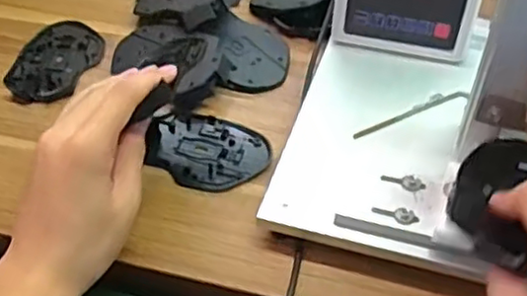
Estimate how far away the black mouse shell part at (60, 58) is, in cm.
59.3
